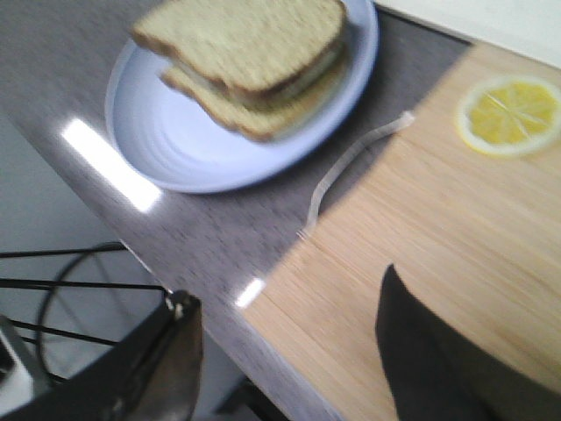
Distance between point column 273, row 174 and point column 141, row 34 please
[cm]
~14.8 centimeters
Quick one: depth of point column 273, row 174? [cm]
About 30.2 centimeters.
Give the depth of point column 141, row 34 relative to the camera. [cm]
Point column 141, row 34 sits about 32.8 centimeters away.
